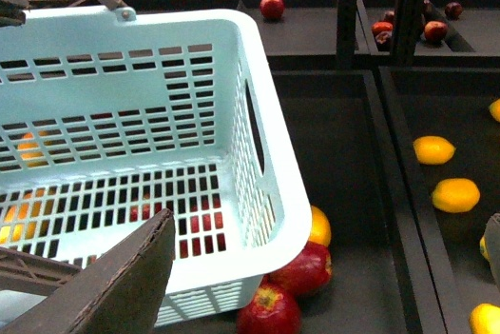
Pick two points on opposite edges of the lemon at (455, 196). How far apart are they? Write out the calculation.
Actual size ~ 6.1 cm
Edges: (455, 178), (455, 212)
Apparent size = 212 - 178 = 34 px
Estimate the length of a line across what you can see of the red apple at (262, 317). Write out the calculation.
Actual size ~ 7.6 cm
Edges: (237, 317), (300, 317)
Apparent size = 300 - 237 = 63 px
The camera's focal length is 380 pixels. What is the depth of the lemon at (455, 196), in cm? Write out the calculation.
Depth = focal length * actual size / apparent size = 380 * 6.1 / 34 = 68.2 cm
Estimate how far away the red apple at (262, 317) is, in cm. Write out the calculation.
Depth = focal length * actual size / apparent size = 380 * 7.6 / 63 = 45.8 cm
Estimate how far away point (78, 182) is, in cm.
46.4
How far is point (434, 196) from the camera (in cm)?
65.4
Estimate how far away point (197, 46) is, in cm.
42.7
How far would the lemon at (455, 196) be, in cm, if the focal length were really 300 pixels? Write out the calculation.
Depth = focal length * actual size / apparent size = 300 * 6.1 / 34 = 53.8 cm
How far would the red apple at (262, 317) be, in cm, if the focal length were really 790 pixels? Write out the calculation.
Depth = focal length * actual size / apparent size = 790 * 7.6 / 63 = 95.3 cm
